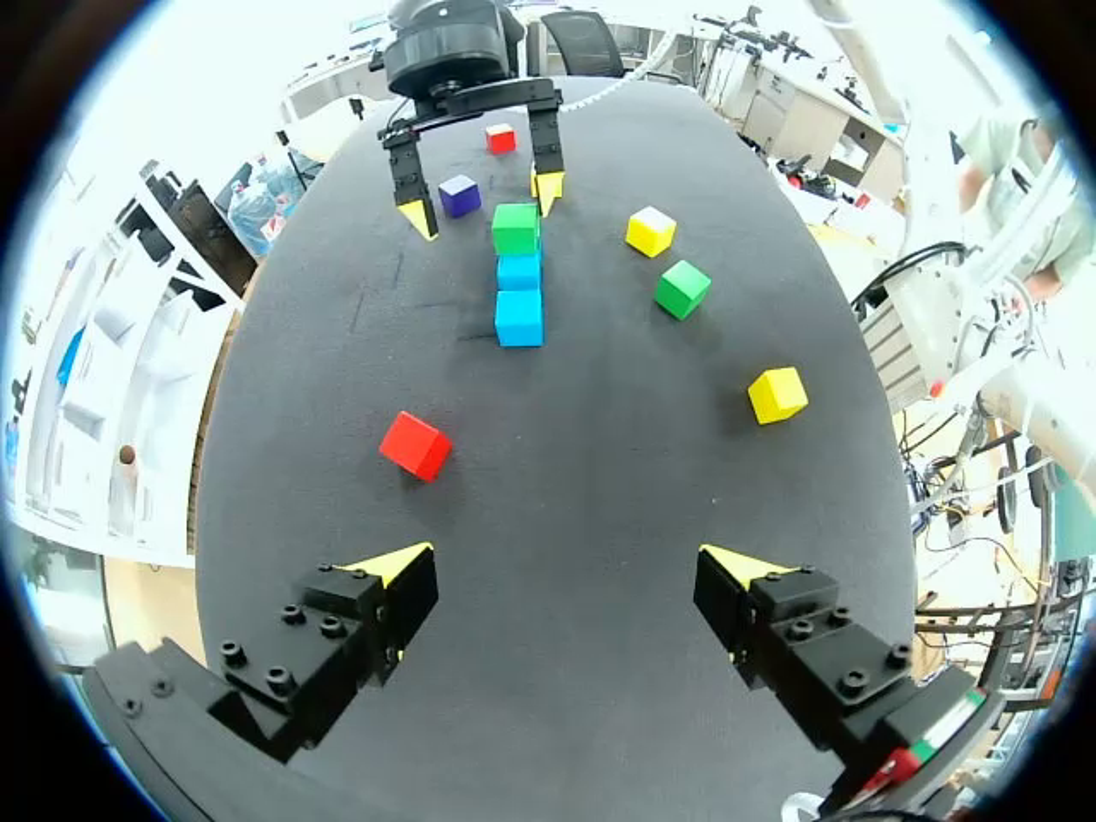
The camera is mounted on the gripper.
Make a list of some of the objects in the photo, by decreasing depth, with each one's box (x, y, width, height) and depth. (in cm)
1. red cube: [486, 123, 29, 31]; 34.0 cm
2. purple cube: [438, 175, 43, 44]; 28.6 cm
3. yellow cube: [625, 207, 51, 50]; 26.6 cm
4. blue cube: [497, 248, 44, 43]; 24.6 cm
5. green cube: [654, 260, 57, 60]; 24.4 cm
6. blue cube: [495, 289, 48, 59]; 23.3 cm
7. green cube: [491, 204, 48, 51]; 22.5 cm
8. yellow cube: [748, 366, 60, 59]; 21.6 cm
9. red cube: [378, 411, 74, 72]; 20.2 cm

